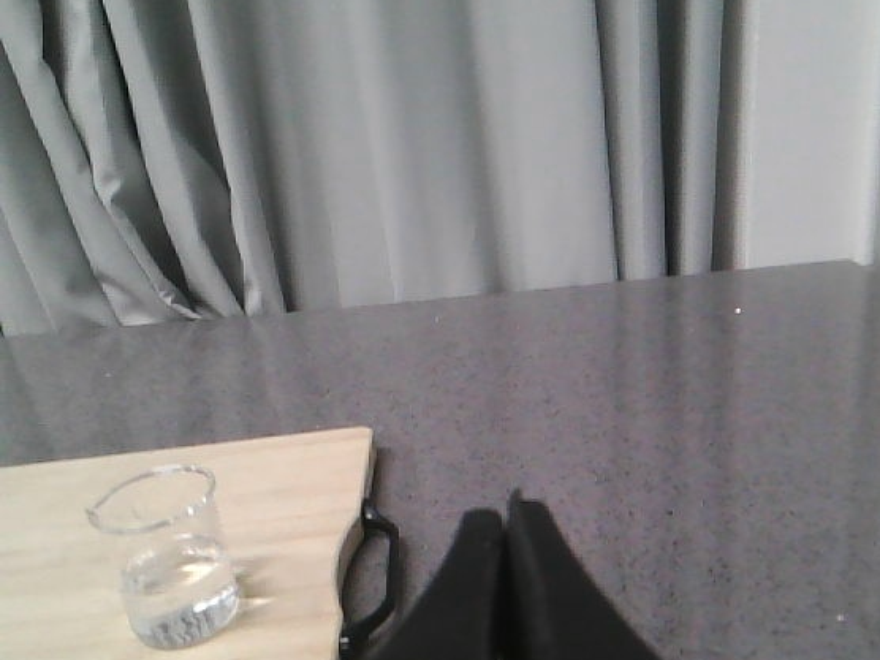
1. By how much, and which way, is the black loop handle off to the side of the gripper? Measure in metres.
Measured left/right from the fingertips, the black loop handle sits 0.065 m to the left.
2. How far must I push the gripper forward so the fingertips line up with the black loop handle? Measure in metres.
The gripper's remaining advance to be level with the black loop handle is 0.166 m.
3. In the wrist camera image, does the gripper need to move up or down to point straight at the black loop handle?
To point straight at the black loop handle, the robot's hand shifts in its camera picture down.
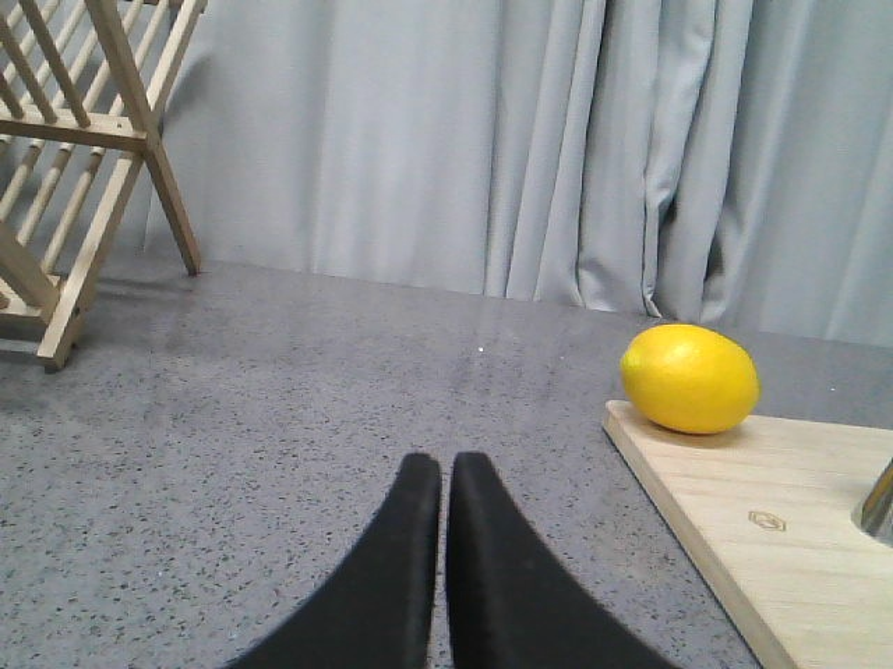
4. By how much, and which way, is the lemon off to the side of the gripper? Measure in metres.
Measured left/right from the fingertips, the lemon sits 0.139 m to the right.
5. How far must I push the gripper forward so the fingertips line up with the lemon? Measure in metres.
The gripper's remaining advance to be level with the lemon is 0.251 m.
